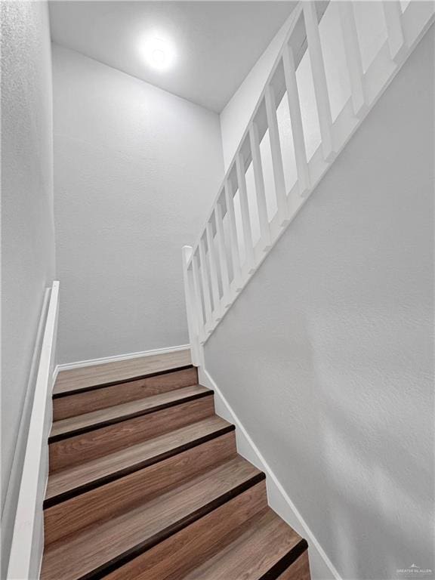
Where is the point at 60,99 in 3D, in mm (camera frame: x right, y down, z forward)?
(-1561, -1891, 2689)

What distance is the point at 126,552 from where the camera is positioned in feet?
3.40

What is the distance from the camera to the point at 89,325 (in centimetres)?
252

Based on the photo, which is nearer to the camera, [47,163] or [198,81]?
[47,163]

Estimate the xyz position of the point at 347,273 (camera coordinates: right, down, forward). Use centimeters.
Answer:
(51, -6, 105)

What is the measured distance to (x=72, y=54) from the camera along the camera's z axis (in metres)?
2.79

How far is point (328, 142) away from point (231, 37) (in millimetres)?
2613

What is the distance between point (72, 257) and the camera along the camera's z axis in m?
2.53

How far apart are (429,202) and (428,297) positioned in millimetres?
290

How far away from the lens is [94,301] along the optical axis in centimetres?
257

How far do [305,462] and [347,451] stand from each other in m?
0.27

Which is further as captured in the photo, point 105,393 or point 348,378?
point 105,393

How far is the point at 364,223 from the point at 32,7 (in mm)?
1777

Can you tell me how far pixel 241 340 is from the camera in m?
1.63

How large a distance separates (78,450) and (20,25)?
5.86ft

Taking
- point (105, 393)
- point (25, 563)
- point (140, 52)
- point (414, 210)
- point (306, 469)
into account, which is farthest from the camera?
point (140, 52)

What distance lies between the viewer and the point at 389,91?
0.88 meters

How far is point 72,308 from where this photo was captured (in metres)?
2.47

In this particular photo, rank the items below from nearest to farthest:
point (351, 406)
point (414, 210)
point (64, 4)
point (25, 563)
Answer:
point (25, 563)
point (414, 210)
point (351, 406)
point (64, 4)

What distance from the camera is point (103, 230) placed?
8.89ft

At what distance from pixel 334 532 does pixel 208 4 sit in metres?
3.89

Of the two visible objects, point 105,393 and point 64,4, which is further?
point 64,4

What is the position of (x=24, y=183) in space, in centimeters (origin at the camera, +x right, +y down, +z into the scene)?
(-72, -40, 102)
